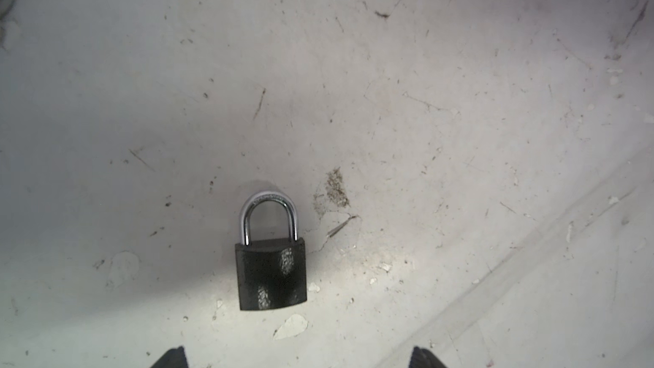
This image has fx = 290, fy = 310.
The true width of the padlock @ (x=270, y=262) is 3 cm.
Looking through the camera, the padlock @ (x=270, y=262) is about 13 cm away.
